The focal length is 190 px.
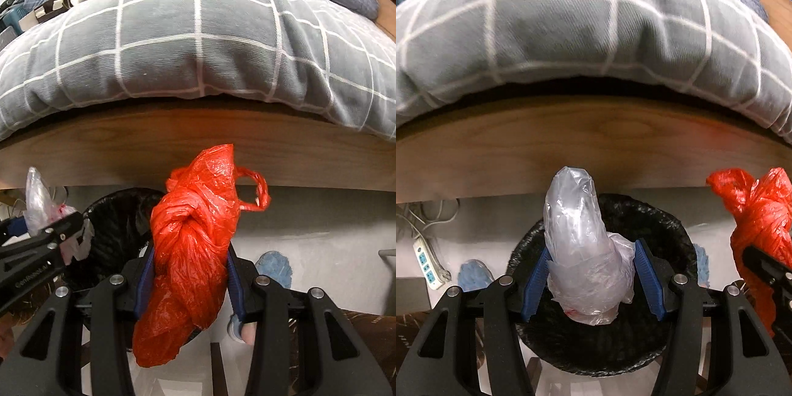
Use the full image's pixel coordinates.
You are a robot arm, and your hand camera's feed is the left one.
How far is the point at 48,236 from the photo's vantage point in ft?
0.322

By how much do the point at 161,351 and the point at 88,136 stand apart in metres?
0.204

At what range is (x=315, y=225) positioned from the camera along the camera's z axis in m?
0.513

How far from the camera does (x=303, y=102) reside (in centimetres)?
10.4

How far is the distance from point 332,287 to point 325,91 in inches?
24.65

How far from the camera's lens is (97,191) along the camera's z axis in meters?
0.577

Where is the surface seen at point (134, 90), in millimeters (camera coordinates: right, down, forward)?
(-40, -69, 101)

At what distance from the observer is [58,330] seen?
3.8 centimetres

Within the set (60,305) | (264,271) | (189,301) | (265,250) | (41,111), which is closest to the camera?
(60,305)

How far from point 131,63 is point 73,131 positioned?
122mm

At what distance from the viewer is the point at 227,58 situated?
3.30 inches

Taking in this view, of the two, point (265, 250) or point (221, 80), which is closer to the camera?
point (221, 80)

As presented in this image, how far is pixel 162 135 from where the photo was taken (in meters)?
0.178

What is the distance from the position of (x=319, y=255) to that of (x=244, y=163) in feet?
1.544

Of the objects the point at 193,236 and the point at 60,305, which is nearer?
the point at 60,305

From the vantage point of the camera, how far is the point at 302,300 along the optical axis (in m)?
0.065

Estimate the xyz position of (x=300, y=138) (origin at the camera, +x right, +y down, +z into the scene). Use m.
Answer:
(0.108, -0.062, 0.170)
